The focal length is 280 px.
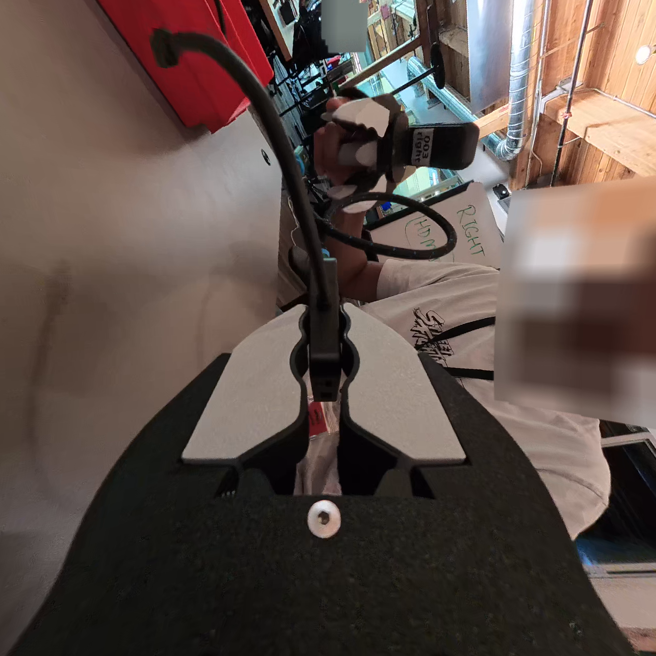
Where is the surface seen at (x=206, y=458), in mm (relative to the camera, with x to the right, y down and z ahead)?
(-28, 30, 63)

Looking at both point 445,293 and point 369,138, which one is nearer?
point 369,138

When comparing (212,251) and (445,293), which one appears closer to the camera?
(212,251)

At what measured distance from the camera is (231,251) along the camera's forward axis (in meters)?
0.36

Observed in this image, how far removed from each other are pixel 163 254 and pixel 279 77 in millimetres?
5556

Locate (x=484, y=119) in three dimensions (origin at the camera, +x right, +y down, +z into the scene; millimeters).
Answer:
(2106, -2810, 3707)

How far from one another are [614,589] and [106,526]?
419.9 cm

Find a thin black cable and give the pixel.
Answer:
[270, 106]

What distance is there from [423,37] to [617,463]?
7.07m

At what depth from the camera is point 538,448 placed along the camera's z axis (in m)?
0.34

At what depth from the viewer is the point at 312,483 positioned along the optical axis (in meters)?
0.41

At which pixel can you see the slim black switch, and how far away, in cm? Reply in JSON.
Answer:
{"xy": [322, 355], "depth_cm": 10.3}

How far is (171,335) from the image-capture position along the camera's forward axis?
0.768 feet

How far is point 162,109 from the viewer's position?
0.32 metres

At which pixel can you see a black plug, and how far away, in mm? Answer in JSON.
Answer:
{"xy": [165, 48], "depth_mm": 105}

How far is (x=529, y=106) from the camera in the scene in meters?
3.30

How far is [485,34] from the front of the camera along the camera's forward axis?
10.457 feet

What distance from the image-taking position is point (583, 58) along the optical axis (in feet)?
10.24

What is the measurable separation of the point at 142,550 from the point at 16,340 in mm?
169

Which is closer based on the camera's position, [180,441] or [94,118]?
[180,441]
